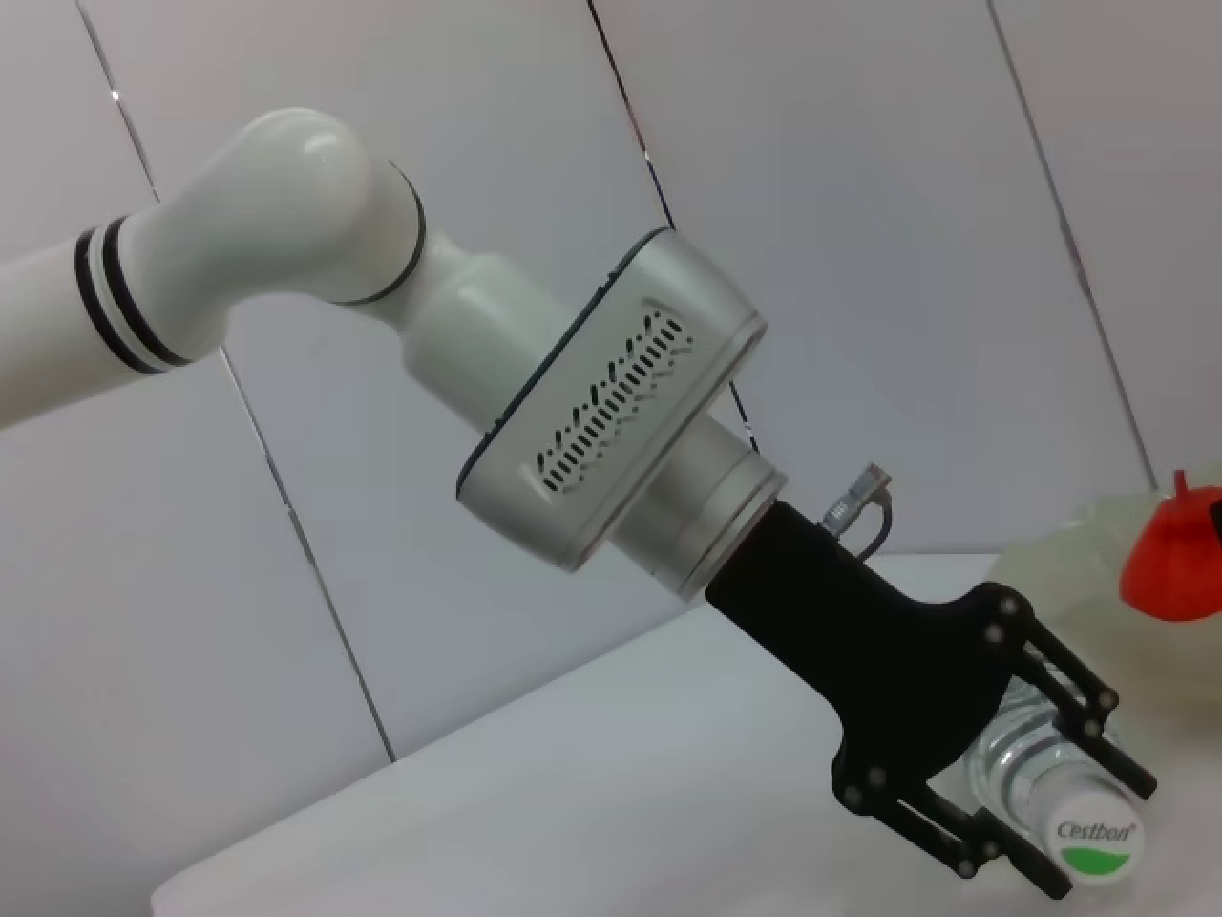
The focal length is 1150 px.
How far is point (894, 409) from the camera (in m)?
0.879
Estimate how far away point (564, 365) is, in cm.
35.7
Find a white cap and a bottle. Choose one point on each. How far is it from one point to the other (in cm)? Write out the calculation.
White cap: at (1093, 831), depth ≈ 37.6 cm
Bottle: at (1033, 778), depth ≈ 39.9 cm
Offset in the image plane ≈ 1.5 cm
Depth offset = 39.9 − 37.6 = 2.3 cm
Total distance = √(offset in the image plane² + depth offset²) = √(1.5² + 2.3²) = 2.7 cm
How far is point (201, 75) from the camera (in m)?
0.876
